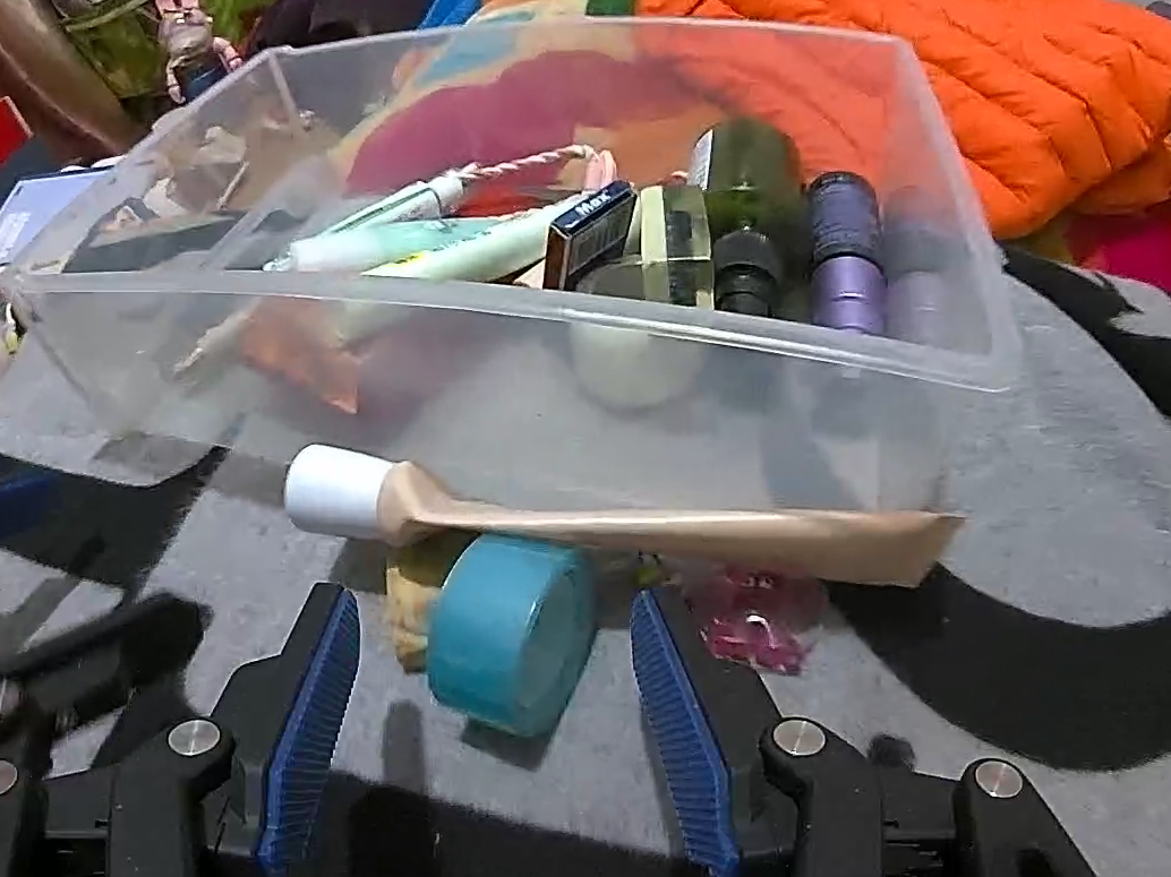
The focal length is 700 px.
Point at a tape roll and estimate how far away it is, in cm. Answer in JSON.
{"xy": [512, 633], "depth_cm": 11.7}
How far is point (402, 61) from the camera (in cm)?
24.4
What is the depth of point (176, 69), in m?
0.97
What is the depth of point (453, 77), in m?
0.24
